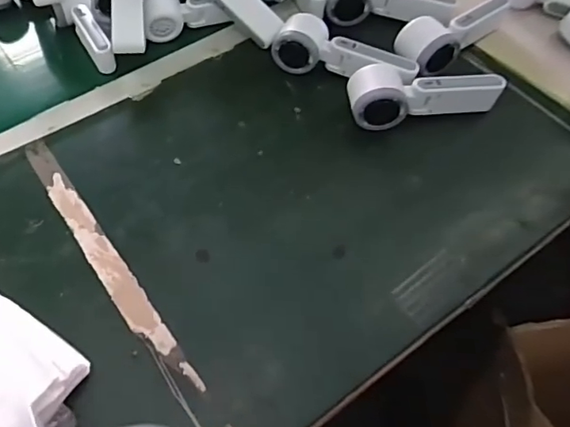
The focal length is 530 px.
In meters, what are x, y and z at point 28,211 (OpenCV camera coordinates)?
(-0.264, -0.001, 0.515)

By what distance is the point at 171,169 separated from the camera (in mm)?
567

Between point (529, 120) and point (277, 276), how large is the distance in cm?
35.5

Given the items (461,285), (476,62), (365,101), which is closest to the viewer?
(461,285)

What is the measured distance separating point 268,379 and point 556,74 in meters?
0.523

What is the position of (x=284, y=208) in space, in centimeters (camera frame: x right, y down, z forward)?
(-0.3, -0.6, 56.3)

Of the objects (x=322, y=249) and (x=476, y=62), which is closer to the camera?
(x=322, y=249)

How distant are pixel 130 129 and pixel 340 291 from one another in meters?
0.292

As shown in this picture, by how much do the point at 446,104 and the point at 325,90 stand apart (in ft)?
0.442

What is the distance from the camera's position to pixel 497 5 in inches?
27.11

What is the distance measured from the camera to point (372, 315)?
50.7cm

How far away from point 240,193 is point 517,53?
44.3 centimetres

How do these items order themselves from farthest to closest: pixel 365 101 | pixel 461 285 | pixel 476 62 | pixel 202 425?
pixel 476 62 > pixel 365 101 > pixel 461 285 > pixel 202 425

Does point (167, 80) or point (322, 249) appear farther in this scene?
point (167, 80)

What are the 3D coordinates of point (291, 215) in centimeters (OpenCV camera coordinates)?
(0.4, 0.1, 55.9)

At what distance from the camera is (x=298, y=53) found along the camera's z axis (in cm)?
63.3

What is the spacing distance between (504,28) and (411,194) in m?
0.348

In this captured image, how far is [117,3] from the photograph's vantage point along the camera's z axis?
0.616 metres

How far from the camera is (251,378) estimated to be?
0.458 meters

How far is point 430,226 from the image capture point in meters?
0.556

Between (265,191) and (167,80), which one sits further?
(167,80)

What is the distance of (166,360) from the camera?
1.509ft

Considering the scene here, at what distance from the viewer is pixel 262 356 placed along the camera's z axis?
46.7 centimetres
